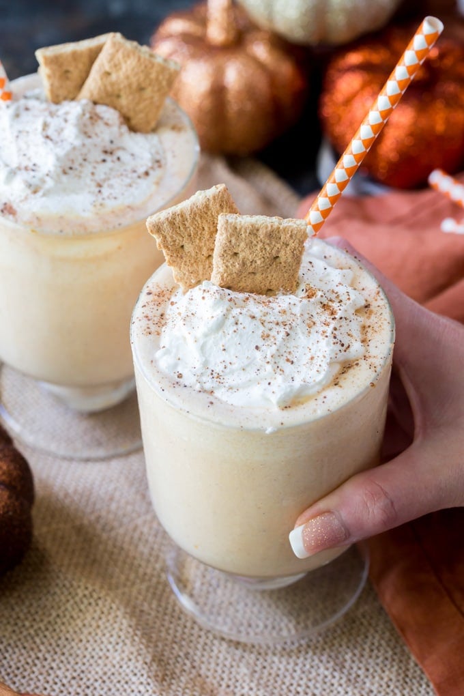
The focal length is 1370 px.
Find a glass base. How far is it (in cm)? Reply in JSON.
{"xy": [271, 600], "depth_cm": 54.2}
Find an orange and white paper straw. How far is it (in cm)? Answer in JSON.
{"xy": [373, 121], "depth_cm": 45.5}
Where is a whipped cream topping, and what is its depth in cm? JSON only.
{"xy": [265, 336], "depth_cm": 44.0}
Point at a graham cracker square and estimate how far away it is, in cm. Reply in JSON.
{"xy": [191, 234], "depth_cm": 45.1}
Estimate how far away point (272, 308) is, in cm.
45.0
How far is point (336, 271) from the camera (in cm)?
46.6
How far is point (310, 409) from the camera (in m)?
0.430
